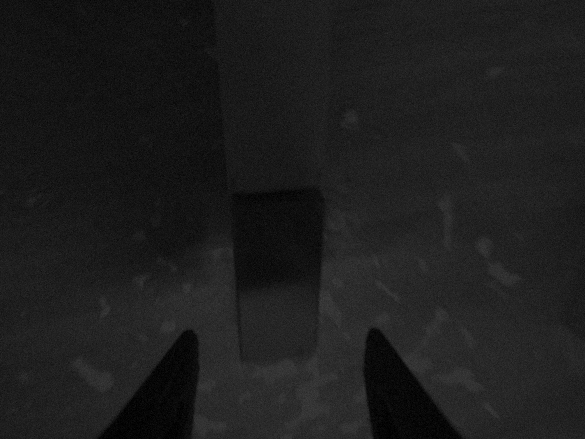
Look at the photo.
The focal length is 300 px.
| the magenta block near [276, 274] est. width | 3 cm |
